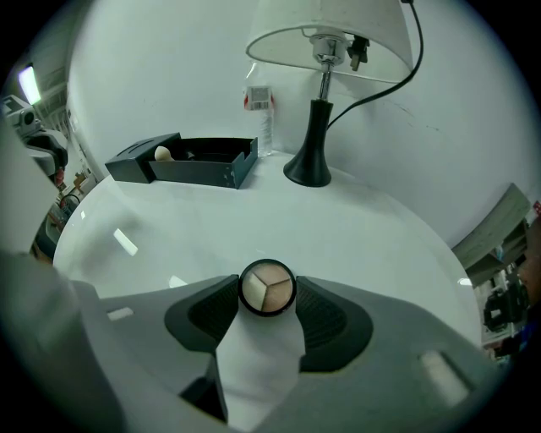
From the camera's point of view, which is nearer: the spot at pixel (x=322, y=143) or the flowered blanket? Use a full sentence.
This image doesn't seem to have a flowered blanket in it.
